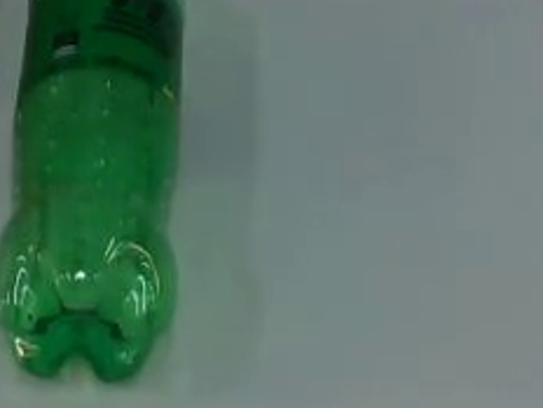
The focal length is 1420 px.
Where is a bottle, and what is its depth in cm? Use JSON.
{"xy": [85, 266], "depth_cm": 45.3}
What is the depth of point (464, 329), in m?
0.492
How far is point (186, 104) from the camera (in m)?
0.572
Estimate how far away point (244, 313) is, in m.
0.501
